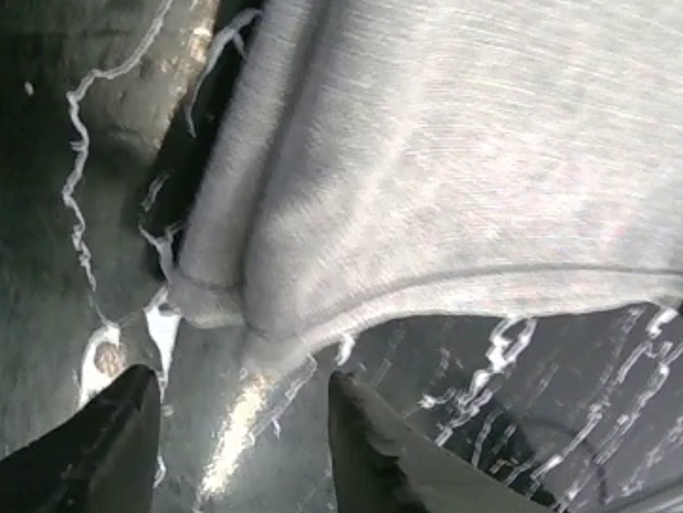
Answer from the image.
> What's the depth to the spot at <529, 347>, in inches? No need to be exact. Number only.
12
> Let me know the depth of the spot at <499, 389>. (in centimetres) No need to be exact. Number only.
31
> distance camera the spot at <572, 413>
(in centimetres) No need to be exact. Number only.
39
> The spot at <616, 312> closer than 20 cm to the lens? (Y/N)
N.
